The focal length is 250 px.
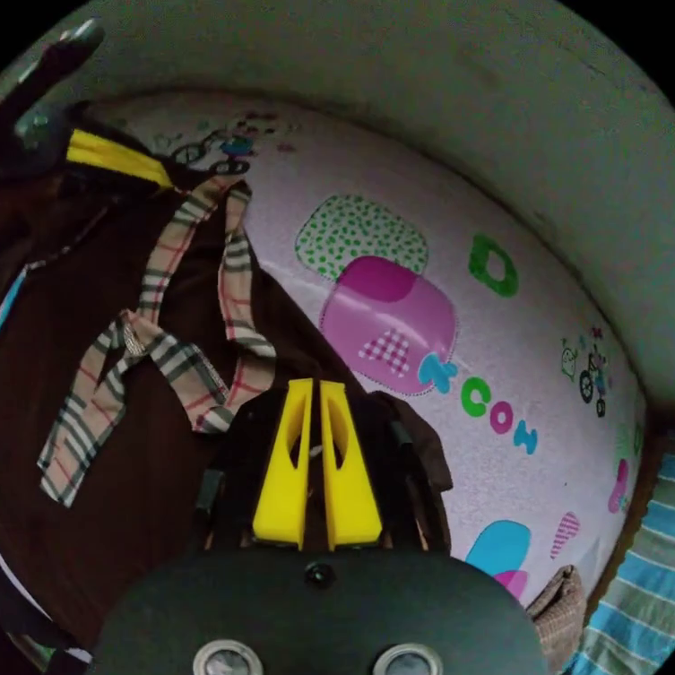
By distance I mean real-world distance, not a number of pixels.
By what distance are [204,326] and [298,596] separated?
0.651ft

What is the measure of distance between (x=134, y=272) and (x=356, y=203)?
23.8cm

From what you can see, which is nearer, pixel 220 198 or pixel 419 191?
pixel 220 198

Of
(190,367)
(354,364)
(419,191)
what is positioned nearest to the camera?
(190,367)

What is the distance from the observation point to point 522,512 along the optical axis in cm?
20.9

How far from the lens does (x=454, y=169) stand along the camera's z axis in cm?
32.3

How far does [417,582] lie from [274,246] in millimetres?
248

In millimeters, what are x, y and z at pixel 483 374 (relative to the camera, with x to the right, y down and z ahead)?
(154, 34, 238)

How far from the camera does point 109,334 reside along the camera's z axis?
16.6cm

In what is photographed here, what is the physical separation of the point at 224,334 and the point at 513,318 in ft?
1.04

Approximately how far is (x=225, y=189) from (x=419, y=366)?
0.27 m

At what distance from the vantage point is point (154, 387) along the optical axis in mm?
166

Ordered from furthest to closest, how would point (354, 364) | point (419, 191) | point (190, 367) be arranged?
1. point (419, 191)
2. point (354, 364)
3. point (190, 367)

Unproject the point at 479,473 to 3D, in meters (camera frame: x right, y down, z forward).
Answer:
(0.149, 0.132, 0.209)

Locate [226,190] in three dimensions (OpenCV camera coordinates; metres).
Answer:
(-0.113, -0.161, 0.231)

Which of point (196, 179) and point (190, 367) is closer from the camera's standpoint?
point (190, 367)

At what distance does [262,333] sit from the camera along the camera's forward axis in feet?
0.64

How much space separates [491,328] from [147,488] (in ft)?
1.22

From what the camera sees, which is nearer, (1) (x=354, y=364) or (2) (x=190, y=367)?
(2) (x=190, y=367)

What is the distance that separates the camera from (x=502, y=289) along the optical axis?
277 mm

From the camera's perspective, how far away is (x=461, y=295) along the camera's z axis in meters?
0.26

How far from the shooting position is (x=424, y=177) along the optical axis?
304 millimetres

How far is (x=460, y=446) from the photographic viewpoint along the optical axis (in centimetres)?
21.2
